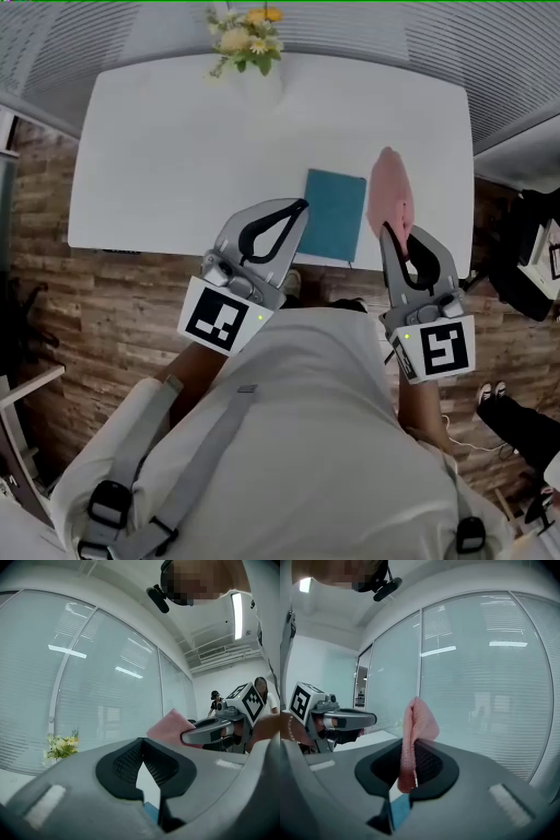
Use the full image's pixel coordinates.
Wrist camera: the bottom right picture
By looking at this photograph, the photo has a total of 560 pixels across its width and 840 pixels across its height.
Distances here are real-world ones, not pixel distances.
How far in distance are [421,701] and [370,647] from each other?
80.70 inches

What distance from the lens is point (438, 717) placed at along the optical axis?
25.25 inches

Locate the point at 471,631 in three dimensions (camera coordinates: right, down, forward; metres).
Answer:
(0.434, -0.546, 0.508)

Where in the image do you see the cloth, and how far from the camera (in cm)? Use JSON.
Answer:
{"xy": [415, 723], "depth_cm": 11.0}

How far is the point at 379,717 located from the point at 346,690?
141.6cm

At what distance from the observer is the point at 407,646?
2.782 ft

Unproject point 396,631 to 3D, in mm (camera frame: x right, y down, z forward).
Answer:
(-321, -1011, 965)

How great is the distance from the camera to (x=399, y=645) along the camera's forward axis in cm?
92.0

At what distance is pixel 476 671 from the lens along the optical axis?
0.513 meters

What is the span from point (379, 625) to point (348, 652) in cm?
112.7

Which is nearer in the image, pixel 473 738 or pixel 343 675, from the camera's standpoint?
pixel 473 738

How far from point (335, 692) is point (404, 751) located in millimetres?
2336

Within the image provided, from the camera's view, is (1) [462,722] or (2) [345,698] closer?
(1) [462,722]

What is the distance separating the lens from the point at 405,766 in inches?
3.41

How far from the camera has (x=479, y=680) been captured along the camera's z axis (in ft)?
1.646

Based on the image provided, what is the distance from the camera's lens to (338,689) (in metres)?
1.406

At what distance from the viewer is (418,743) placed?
0.092m

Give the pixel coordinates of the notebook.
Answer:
(399,808)

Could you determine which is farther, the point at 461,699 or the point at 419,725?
the point at 461,699
